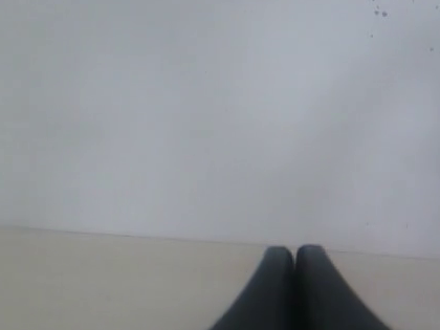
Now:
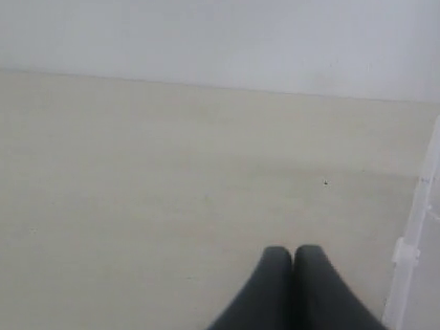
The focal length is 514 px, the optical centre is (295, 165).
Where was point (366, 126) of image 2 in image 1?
[405, 286]
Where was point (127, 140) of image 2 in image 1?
[175, 305]
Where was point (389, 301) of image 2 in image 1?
out of view
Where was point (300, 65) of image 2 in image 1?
[338, 226]
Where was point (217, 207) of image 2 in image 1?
out of view
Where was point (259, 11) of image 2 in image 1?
[300, 179]
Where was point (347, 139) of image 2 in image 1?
[388, 301]
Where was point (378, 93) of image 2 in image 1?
[416, 252]
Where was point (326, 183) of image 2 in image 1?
out of view
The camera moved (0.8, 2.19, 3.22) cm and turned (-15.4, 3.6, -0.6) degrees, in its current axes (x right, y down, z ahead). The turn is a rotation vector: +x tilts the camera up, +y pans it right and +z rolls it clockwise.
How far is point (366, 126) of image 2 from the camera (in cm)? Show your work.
Match in image 1: (405, 286)
Lens distortion: small
Without the rotation = (405, 286) rotated by (15.4, -3.6, 0.6) degrees = (369, 146)
Shift in y = 146 − 126 = 20 px
Pixels from centre = 146 − 165 = -19 px
Depth = (focal length × move down − pixels from centre × move ahead) / shift = (514 × 2.19 − (-19) × 3.22) / 20 = (1125.66 − (-61.18)) / 20 = 1186.84 / 20 = 59.3 cm
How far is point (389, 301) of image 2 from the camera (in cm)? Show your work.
Match in image 1: out of view, so can't triangulate
Depth ≈ 36.3 cm
